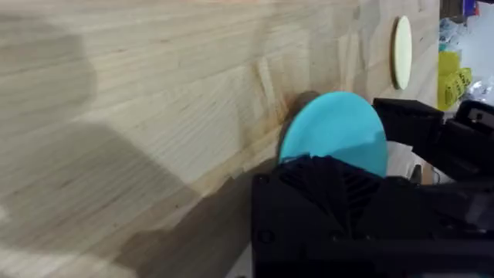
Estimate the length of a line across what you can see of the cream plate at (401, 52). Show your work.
Physical size ~ 11.1 cm
Edge pixels: (402, 16), (402, 89)
Size in pixels = 89 - 16 = 73 px
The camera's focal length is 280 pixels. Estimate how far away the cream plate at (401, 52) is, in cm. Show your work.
Depth = focal length * physical size / size in pixels = 280 * 11.1 / 73 = 42.6 cm
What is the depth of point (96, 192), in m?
0.102
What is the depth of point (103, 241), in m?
0.105
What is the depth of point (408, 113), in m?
0.258
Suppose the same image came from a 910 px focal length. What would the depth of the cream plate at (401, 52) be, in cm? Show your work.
Depth = focal length * physical size / size in pixels = 910 * 11.1 / 73 = 138.4 cm
